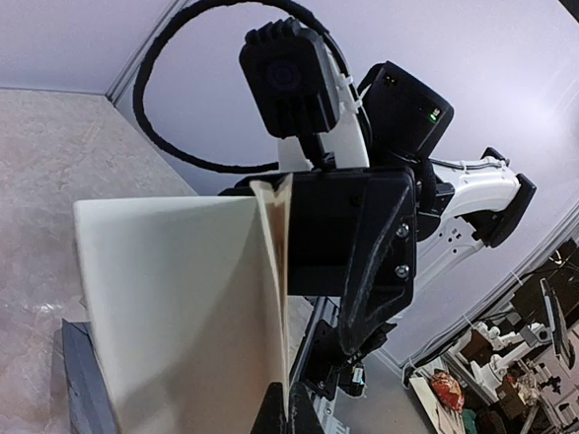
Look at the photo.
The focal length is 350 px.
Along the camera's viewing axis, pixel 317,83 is 14.0 centimetres out.
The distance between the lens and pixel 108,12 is 57.0 centimetres.
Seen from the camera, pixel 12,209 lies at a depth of 33.0 centimetres.
